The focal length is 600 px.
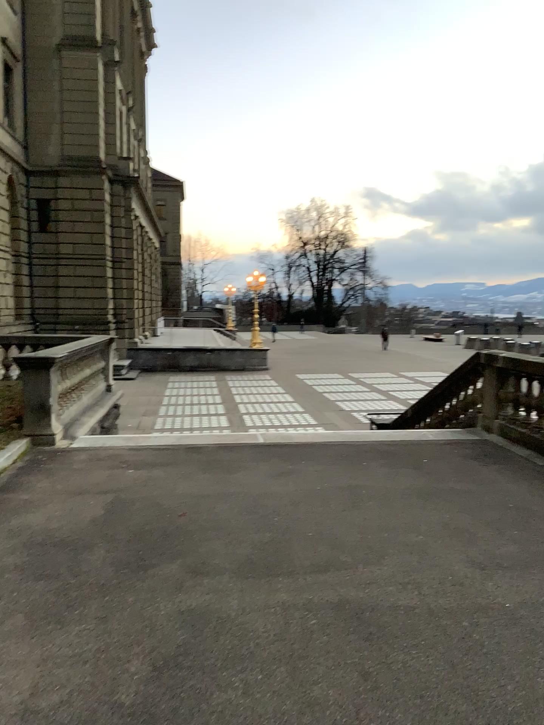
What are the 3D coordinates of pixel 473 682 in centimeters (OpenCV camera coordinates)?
(89, 145, 266)

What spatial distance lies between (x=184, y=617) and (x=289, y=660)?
25.6 inches

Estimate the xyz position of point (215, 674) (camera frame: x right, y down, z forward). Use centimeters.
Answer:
(-25, 142, 268)

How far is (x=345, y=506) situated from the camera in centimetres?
495

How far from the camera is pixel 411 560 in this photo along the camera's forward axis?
3922 millimetres

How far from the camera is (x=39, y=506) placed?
15.7ft

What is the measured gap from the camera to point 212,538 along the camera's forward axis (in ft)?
14.0

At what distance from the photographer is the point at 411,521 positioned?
4.64 metres

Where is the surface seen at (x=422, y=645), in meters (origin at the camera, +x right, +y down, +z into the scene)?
(0.74, 1.42, 2.93)

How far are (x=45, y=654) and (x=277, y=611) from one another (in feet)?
3.85

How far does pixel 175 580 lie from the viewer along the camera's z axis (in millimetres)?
3590

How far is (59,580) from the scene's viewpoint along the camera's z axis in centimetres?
356

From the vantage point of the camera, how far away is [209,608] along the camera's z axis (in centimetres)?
326

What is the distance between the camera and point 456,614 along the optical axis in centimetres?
324
